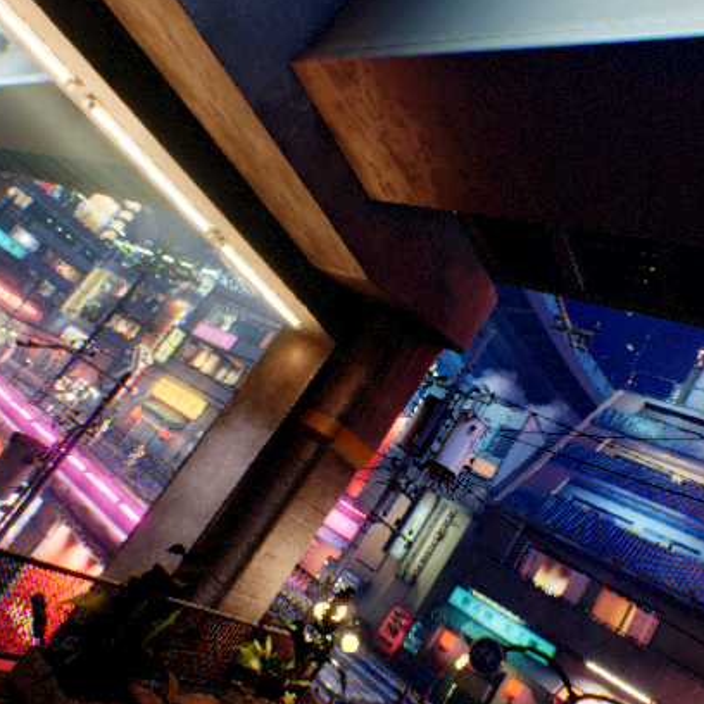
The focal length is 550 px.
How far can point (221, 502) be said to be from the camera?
995 centimetres

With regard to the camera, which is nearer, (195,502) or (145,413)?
(195,502)

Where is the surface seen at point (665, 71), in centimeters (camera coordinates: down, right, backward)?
(-216, 247, -442)

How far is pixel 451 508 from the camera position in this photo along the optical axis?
24.3 meters

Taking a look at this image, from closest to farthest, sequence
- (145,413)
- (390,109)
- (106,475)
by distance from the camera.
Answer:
(390,109) → (106,475) → (145,413)

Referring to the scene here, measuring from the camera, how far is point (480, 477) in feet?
79.6

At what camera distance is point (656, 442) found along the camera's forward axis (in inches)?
891

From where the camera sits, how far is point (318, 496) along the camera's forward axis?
10.4 metres

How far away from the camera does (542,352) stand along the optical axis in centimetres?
4609

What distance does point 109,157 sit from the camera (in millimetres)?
14876

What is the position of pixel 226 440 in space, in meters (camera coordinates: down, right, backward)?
(1.78, -2.36, -10.84)

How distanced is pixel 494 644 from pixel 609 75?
23.5 feet

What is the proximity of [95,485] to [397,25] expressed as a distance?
15.5 meters

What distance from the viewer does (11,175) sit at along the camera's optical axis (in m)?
32.7

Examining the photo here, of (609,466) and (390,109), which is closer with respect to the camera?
(390,109)

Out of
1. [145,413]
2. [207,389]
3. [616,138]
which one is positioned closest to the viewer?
[616,138]

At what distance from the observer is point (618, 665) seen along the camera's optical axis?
15.1 meters

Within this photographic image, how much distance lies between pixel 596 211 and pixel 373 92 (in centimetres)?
288

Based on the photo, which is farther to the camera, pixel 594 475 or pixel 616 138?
pixel 594 475

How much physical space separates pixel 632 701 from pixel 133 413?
107 ft

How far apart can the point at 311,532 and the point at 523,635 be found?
1202 cm

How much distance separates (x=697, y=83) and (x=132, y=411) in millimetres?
38314

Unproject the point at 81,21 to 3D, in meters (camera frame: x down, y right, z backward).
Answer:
(-3.56, -2.92, -7.14)
